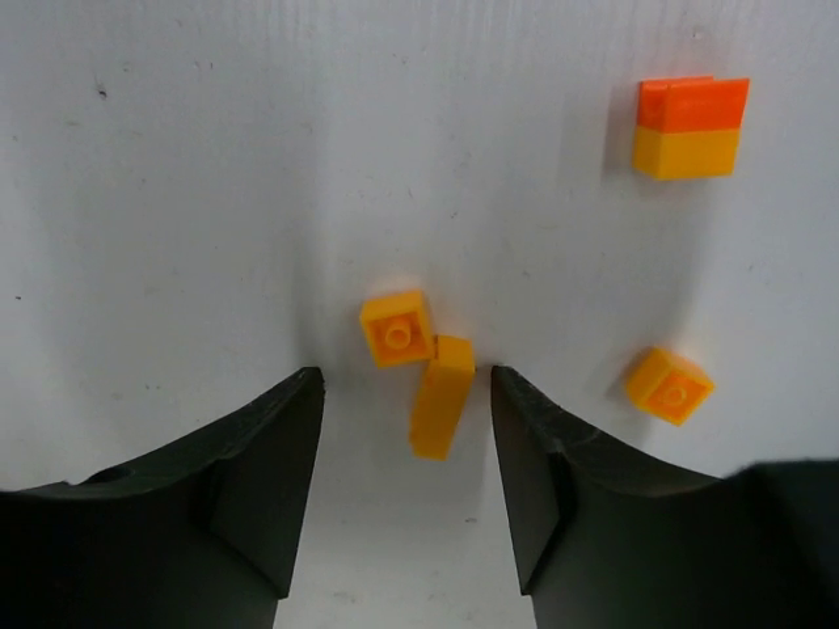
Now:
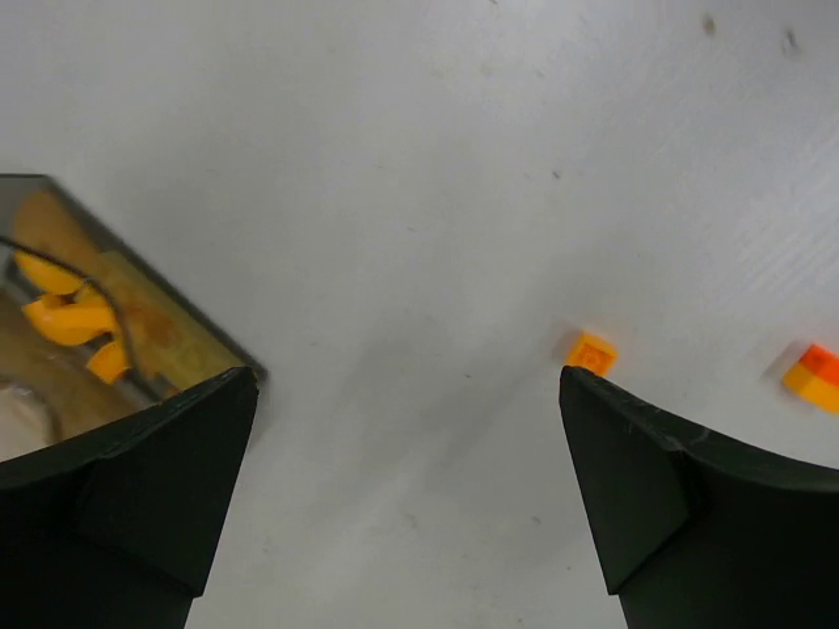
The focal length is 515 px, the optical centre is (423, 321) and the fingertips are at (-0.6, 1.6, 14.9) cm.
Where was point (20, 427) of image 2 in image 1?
out of view
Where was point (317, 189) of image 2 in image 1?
out of view
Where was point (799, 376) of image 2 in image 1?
[647, 147]
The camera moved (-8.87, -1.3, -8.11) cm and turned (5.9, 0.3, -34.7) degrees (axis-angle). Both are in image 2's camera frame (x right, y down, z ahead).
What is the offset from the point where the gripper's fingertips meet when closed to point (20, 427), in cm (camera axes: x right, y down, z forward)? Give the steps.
In image 1: out of view, so can't triangulate
Depth ≈ 25.8 cm
Right of the camera ≈ -20.5 cm
Down from the camera ≈ 5.4 cm
Offset = (right, down, depth) − fingertips = (-20.5, 5.4, 25.8) − (-0.6, 1.6, 14.9) = (-19.9, 3.8, 10.9) cm
Between the fingers? no
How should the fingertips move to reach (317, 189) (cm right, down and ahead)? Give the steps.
In image 1: out of view, so can't triangulate
Depth ≈ 22.7 cm
Right of the camera = (x − centre x) × depth / focal length = (317 − 423) × 22.7 / 515 = -4.7 cm
Down from the camera = (y − centre y) × depth / focal length = (189 − 321) × 22.7 / 515 = -5.8 cm
Offset = (right, down, depth) − fingertips = (-4.7, -5.8, 22.7) − (-0.6, 1.6, 14.9) = (-4.1, -7.4, 7.8) cm
Between the fingers? no
